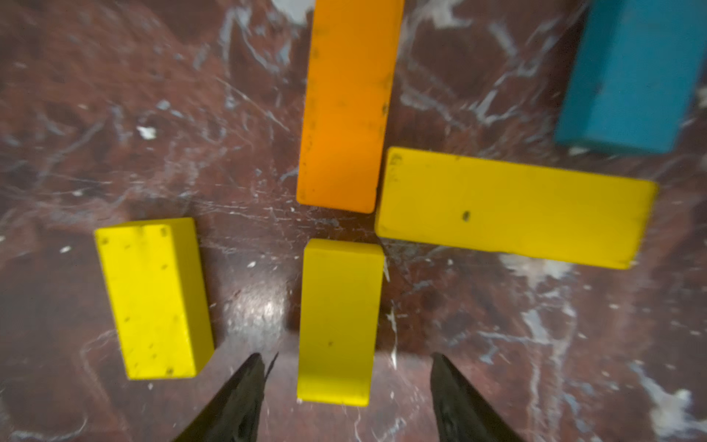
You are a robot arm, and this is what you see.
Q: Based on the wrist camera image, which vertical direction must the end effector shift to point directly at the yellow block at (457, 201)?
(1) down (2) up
(2) up

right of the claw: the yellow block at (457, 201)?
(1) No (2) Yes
(2) Yes

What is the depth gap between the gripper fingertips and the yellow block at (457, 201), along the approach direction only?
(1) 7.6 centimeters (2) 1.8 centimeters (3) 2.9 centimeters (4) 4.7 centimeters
(2) 1.8 centimeters

